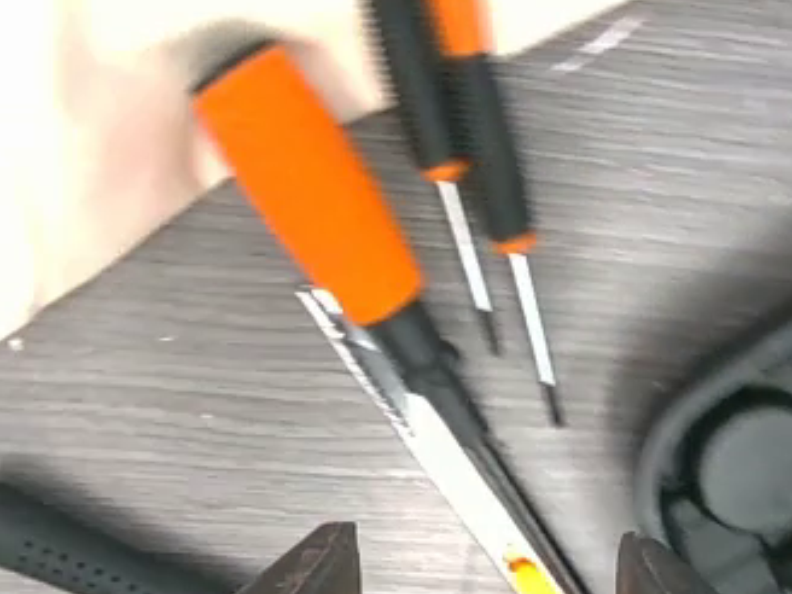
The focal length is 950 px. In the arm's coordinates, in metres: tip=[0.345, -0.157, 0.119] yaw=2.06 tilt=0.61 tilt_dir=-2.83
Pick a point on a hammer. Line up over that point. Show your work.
Hammer: pixel (18, 532)
Going straight down, the gripper lands at: (442, 402)
Gap right in the picture ≈ -0.106 m
Gap up in the picture ≈ -0.029 m
Picture right, in the arm's axes = (cos(yaw), sin(yaw)) = (cos(2.06), sin(2.06)) = (-0.470, 0.883)
Picture up, in the arm's axes = (-sin(yaw), cos(yaw)) = (-0.883, -0.470)
Move = gap right · picture right + gap up · picture up = -0.106 · (-0.470, 0.883) + (-0.029) · (-0.883, -0.470) = (0.075, -0.080) m
Goal = tip + move = (0.345, -0.157) + (0.075, -0.080) = (0.420, -0.237) m
Distance to move = √(0.075² + (-0.080)²) = 0.110 m
Already lined up (within 0.02 m)? 0.110 ≥ 0.02, so no
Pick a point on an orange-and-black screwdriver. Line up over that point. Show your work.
Orange-and-black screwdriver: pixel (295, 165)
Going straight down, the gripper lands at: (442, 402)
Gap right in the picture ≈ -0.033 m
Gap up in the picture ≈ 0.059 m
Picture right, in the arm's axes = (cos(yaw), sin(yaw)) = (cos(2.06), sin(2.06)) = (-0.470, 0.883)
Picture up, in the arm's axes = (-sin(yaw), cos(yaw)) = (-0.883, -0.470)
Move = gap right · picture right + gap up · picture up = -0.033 · (-0.470, 0.883) + 0.059 · (-0.883, -0.470) = (-0.037, -0.057) m
Goal = tip + move = (0.345, -0.157) + (-0.037, -0.057) = (0.308, -0.214) m
Distance to move = √((-0.037)² + (-0.057)²) = 0.068 m
Already lined up (within 0.02 m)? 0.068 ≥ 0.02, so no
